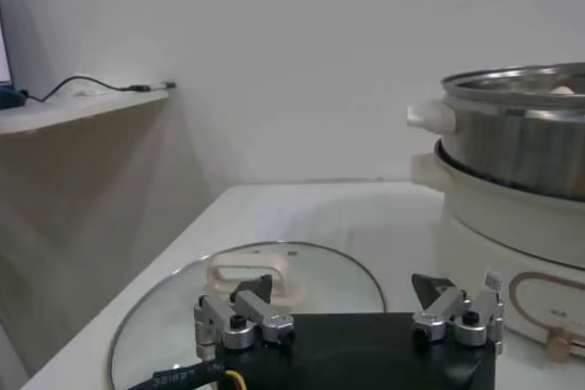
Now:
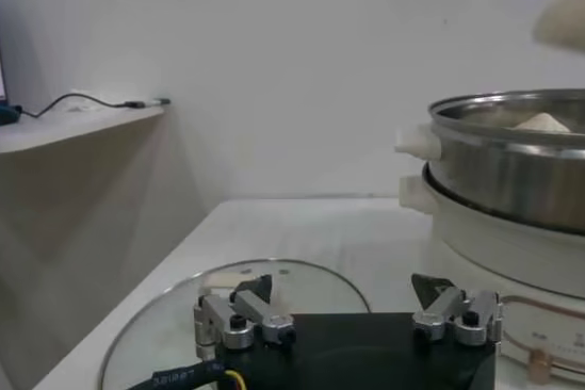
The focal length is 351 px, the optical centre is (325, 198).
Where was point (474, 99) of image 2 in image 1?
[489, 75]
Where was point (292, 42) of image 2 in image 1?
[298, 21]
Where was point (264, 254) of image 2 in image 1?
[273, 236]
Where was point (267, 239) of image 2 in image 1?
[275, 222]
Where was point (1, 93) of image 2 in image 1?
[7, 78]
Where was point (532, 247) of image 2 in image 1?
[551, 220]
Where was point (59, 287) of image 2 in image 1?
[70, 273]
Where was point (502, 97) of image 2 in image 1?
[518, 72]
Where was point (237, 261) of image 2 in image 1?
[244, 244]
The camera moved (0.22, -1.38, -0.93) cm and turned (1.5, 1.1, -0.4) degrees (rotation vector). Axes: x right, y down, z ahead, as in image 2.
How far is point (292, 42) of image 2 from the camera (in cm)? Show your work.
Same point in image 1: (298, 21)
Lens distortion: small
Corrected for the turn = (298, 21) rotated by (-1.5, -1.1, 0.4) degrees = (293, 32)
Disparity in y = 32 - 42 = -10 px
Pixels from centre = 32 - 198 = -166 px
Depth = (focal length * move down - pixels from centre * move ahead) / disparity = (351 * (-1.38) - (-166) * (-0.93)) / (-10) = (-484.38 - 154.38) / (-10) = -638.76 / (-10) = 63.9 cm
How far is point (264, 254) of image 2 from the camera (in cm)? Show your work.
Same point in image 1: (273, 236)
Lens distortion: small
Corrected for the turn = (273, 236) rotated by (-1.5, -1.1, 0.4) degrees = (266, 245)
Disparity in y = 245 - 254 = -9 px, too small to triangulate
Depth by eye: about 54.5 cm
